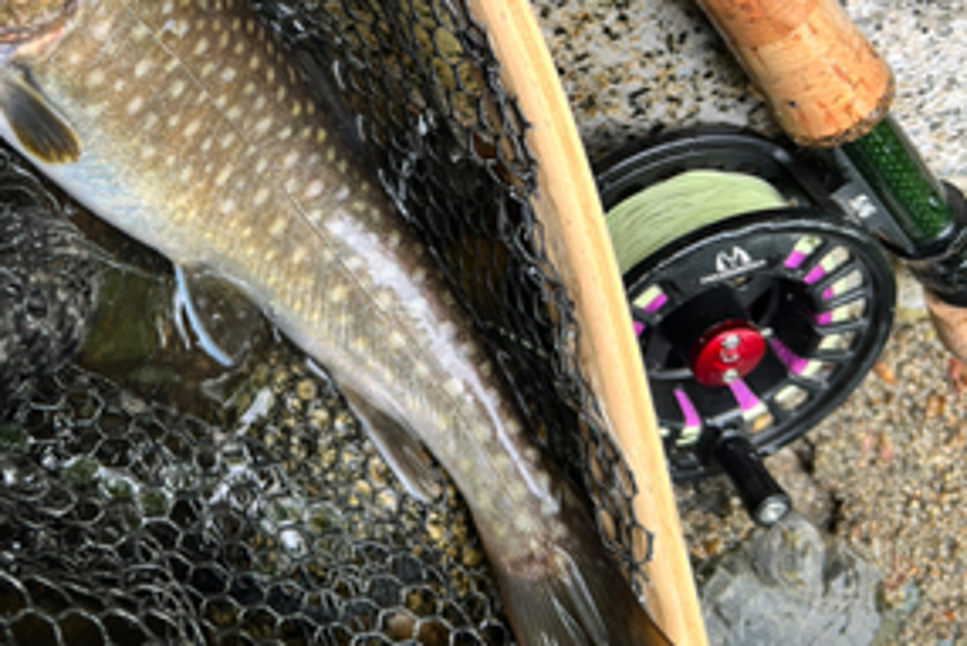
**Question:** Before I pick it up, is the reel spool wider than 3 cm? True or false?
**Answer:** true

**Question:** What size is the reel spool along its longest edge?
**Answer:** 9.1 cm

